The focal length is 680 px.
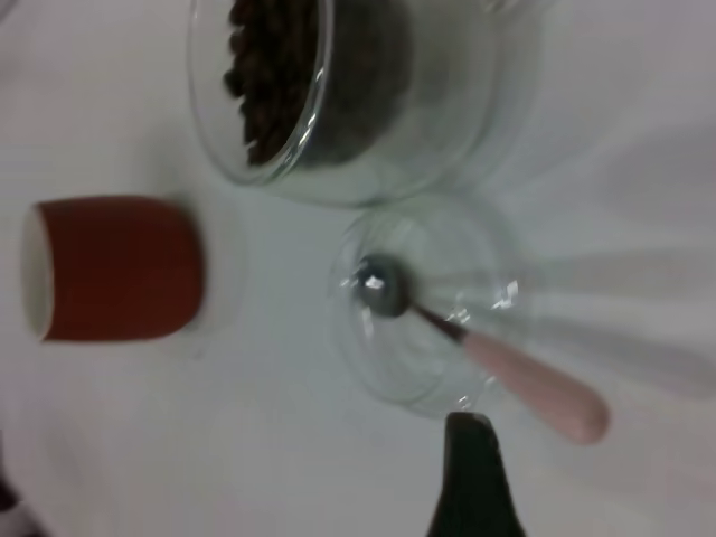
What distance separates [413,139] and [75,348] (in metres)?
0.476

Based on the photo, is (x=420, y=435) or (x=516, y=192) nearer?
(x=516, y=192)

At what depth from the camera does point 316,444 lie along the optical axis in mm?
335

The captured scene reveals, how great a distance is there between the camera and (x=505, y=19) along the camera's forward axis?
0.761 ft

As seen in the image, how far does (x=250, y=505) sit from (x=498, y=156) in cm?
25.6

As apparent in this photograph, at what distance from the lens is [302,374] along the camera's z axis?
0.340 m

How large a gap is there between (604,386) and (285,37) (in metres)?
0.148

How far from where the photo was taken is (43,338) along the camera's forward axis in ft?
1.251

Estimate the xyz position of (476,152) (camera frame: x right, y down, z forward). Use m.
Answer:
(0.044, -0.044, 0.244)

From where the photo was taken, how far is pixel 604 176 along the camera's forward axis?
8.13 inches

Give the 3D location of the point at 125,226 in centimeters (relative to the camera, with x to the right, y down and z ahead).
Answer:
(-13.0, -2.8, 39.4)

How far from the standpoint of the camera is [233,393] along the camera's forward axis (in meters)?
0.399

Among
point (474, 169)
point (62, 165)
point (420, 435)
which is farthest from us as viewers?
point (62, 165)

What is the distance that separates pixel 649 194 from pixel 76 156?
0.515 metres

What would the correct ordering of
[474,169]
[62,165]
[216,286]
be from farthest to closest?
[62,165] > [216,286] > [474,169]

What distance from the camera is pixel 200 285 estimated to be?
419mm

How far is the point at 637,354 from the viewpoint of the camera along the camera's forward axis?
0.661ft

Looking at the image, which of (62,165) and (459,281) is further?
(62,165)

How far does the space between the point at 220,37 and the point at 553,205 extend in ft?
0.423

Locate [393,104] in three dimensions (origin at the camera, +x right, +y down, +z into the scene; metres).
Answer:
(0.014, -0.059, 0.236)

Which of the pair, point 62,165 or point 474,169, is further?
point 62,165

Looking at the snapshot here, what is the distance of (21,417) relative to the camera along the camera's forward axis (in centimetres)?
81.7

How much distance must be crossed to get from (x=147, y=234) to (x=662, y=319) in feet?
0.965
